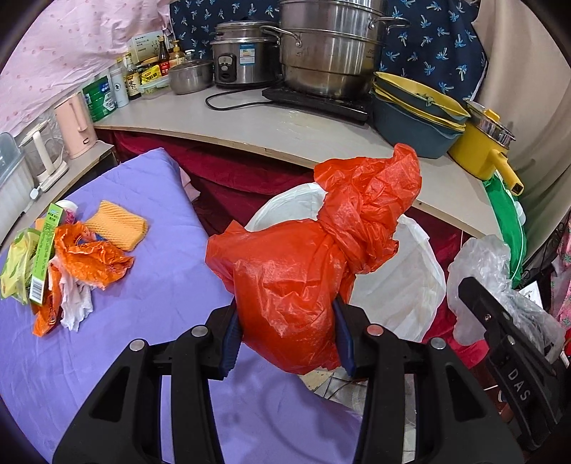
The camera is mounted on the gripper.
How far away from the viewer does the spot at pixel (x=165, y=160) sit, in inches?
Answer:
16.2 inches
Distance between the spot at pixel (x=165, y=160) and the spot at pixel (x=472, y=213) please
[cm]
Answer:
63.4 centimetres
